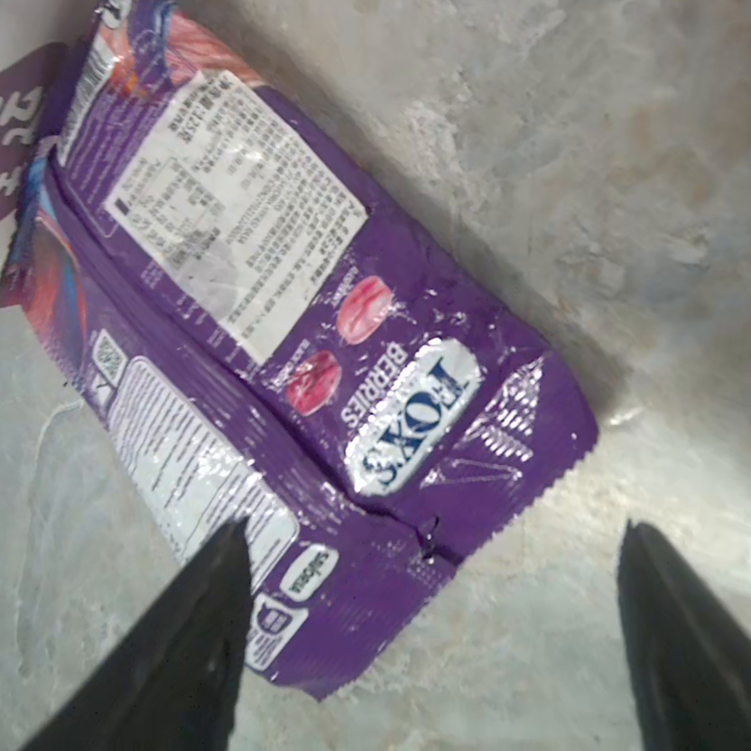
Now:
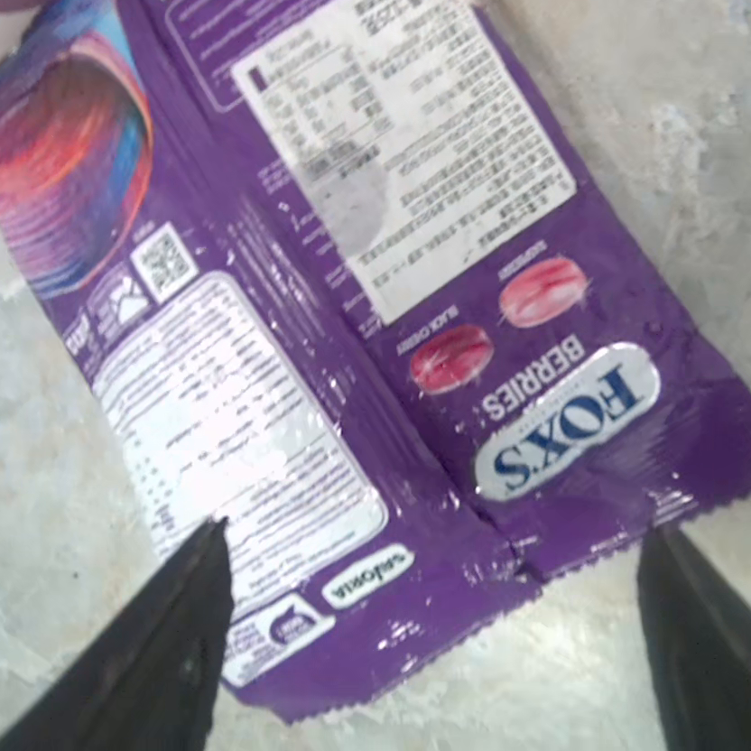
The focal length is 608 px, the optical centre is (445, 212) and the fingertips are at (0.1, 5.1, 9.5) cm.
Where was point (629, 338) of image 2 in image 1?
[439, 332]
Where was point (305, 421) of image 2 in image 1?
[221, 455]
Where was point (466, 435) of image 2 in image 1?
[337, 445]
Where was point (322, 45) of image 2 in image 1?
[155, 165]
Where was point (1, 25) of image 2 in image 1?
[3, 226]
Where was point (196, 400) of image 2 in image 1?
[154, 454]
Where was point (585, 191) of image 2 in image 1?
[374, 212]
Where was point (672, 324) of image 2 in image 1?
[470, 308]
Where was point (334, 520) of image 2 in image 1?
[262, 530]
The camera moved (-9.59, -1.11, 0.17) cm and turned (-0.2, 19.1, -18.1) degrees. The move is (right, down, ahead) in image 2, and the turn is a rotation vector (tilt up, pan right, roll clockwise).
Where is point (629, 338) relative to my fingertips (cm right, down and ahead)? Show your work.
Match in image 1: (439, 332)
Lens distortion: small
Without the rotation = (439, 332) rotated by (0.2, -19.1, 18.1) degrees = (191, 296)
Parallax in x = 191 - 629 = -438 px
Pixels from centre = 191 - 445 = -254 px
Depth = (focal length * move right - pixels from centre * move ahead) / parallax = (608 * (-9.59) - (-254) * 0.17) / (-438) = (-5830.72 - (-43.18)) / (-438) = -5787.54 / (-438) = 13.2 cm
Right of the camera ~ 4.0 cm
Down from the camera ~ 2.5 cm
Offset = (right, down, depth) - fingertips = (4.0, 2.5, 13.2) - (0.1, 5.1, 9.5) = (3.9, -2.6, 3.7) cm
If I closed now, would that point be between the fingertips? no
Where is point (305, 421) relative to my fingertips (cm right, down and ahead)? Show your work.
Match in image 1: (221, 455)
Lens distortion: small
Without the rotation = (221, 455) rotated by (0.2, -19.1, 18.1) degrees = (-138, 372)
Parallax in x = -138 - 305 = -443 px
Pixels from centre = -138 - 445 = -583 px
Depth = (focal length * move right - pixels from centre * move ahead) / parallax = (608 * (-9.59) - (-583) * 0.17) / (-443) = (-5830.72 - (-99.11)) / (-443) = -5731.61 / (-443) = 12.9 cm
Right of the camera ~ -3.0 cm
Down from the camera ~ 4.1 cm
Offset = (right, down, depth) - fingertips = (-3.0, 4.1, 12.9) - (0.1, 5.1, 9.5) = (-3.1, -1.0, 3.4) cm
If I closed now, would that point be between the fingertips? no
